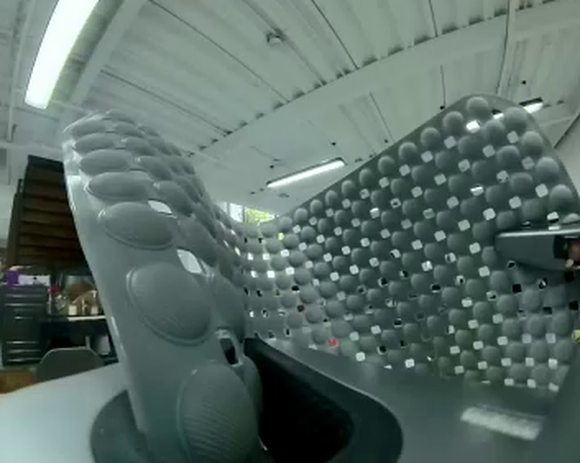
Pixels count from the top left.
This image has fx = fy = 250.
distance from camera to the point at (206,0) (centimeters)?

109.3

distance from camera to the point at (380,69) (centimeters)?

179.8

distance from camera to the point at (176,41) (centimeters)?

133.6

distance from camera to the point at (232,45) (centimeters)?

148.2

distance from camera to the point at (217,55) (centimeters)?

154.5

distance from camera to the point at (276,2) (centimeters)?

120.3

